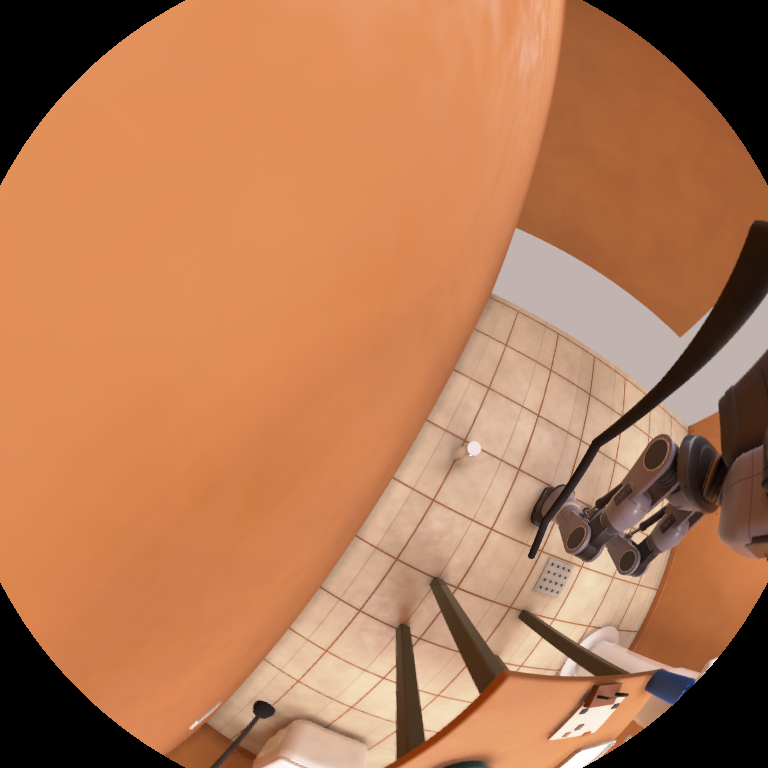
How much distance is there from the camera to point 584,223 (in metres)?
1.401

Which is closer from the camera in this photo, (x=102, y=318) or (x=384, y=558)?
(x=102, y=318)

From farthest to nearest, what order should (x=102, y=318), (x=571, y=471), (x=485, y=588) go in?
(x=571, y=471)
(x=485, y=588)
(x=102, y=318)

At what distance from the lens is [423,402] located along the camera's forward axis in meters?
0.560

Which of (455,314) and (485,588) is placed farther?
(485,588)

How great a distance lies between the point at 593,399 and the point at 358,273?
5.350ft

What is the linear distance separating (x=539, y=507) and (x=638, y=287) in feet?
7.261

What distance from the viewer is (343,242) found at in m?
0.068

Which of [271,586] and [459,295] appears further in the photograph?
[459,295]

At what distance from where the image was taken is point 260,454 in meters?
0.082

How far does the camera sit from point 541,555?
33.78 inches

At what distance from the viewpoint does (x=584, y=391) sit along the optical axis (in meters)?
1.184

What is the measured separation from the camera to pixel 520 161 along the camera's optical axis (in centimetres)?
29.2

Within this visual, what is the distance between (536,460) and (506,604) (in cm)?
70.3

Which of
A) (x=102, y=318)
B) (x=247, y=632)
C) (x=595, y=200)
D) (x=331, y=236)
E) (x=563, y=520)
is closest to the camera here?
(x=102, y=318)

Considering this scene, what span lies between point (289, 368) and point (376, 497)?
79.7cm

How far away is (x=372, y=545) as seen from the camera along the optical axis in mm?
938

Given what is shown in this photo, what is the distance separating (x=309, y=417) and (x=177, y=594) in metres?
0.100

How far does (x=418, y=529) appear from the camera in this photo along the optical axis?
0.964m

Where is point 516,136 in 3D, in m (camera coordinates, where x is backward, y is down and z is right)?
(-0.186, -0.305, 0.163)

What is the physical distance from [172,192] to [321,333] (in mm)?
63

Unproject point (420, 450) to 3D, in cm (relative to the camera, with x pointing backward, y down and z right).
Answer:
(-110.9, 29.1, 16.0)

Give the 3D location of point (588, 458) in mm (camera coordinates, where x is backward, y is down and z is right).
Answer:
(-415, 157, 431)
